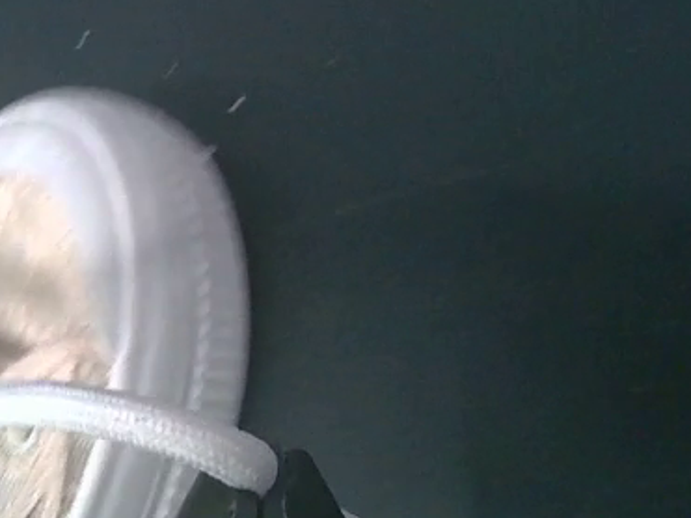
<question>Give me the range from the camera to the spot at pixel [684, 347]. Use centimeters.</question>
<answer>Close to 16.2 cm.</answer>
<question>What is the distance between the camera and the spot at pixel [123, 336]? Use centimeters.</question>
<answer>Roughly 16.4 cm from the viewpoint.</answer>
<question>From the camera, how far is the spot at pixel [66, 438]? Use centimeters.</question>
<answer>The depth is 15.3 cm.</answer>
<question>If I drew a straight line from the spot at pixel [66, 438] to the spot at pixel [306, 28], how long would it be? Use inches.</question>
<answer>Best guess: 5.4 in.</answer>
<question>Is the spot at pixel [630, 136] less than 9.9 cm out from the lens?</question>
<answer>no</answer>
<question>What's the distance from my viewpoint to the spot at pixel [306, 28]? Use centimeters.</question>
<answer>Around 21.9 cm.</answer>
